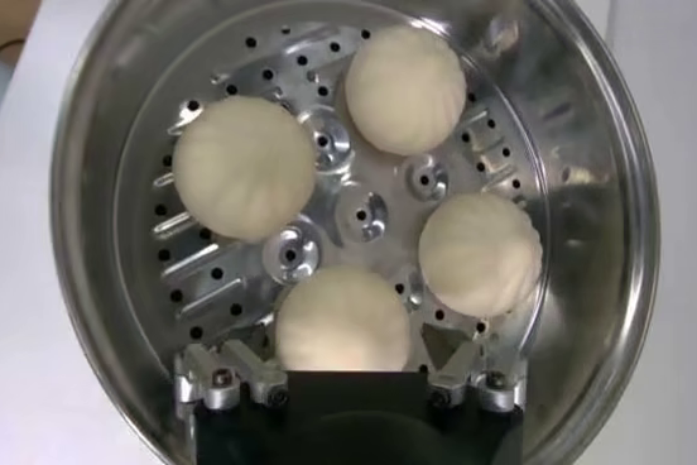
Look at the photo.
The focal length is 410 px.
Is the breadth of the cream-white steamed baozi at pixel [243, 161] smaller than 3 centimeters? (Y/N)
N.
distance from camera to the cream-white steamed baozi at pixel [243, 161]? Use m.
0.196 meters.
